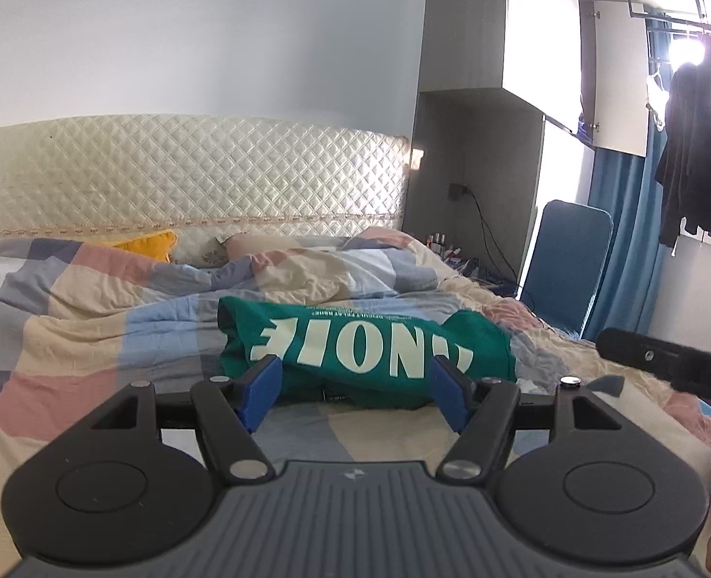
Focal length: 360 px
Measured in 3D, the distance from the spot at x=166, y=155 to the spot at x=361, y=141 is 77.3 cm.
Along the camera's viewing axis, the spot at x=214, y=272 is 87.7 cm out.
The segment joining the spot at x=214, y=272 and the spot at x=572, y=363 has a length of 84.6 cm.
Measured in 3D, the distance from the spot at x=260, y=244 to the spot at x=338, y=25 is 104.4 cm.
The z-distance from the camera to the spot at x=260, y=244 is 110.8 cm.
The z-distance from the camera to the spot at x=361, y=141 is 142.2 cm.
